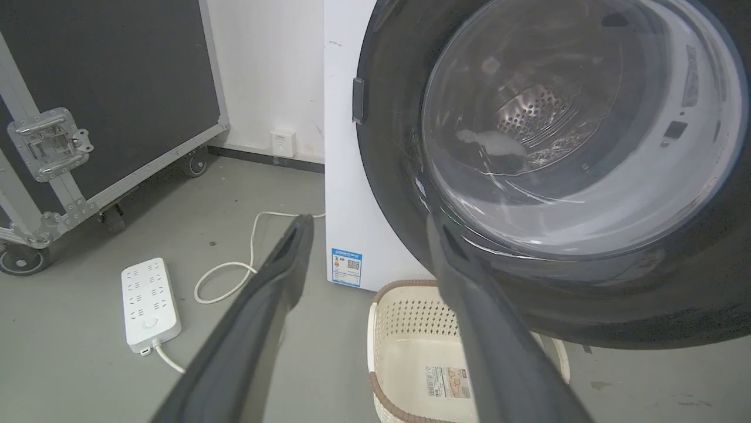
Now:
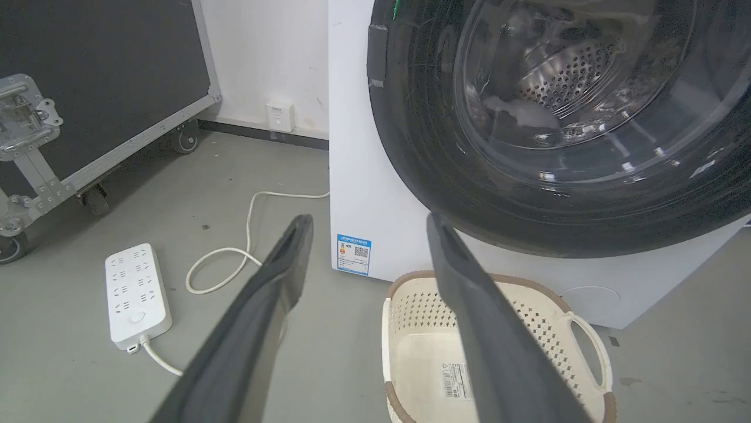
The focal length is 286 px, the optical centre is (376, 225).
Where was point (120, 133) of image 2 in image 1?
[139, 158]
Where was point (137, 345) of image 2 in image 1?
[150, 348]
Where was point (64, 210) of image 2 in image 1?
[82, 227]
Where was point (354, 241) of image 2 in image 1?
[347, 254]
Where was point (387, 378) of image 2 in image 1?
[371, 369]
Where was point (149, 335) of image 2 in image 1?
[161, 339]
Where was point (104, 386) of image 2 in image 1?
[118, 385]
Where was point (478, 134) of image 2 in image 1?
[449, 163]
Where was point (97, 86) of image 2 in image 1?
[122, 117]
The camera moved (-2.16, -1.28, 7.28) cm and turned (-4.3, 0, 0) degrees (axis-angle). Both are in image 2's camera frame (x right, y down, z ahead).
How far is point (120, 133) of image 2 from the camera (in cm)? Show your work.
In image 1: (139, 158)
Lens distortion: too large to triangulate
Estimated depth ≈ 69.7 cm
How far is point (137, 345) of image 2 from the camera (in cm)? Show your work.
In image 1: (150, 348)
Lens distortion: too large to triangulate
Estimated depth ≈ 50.6 cm
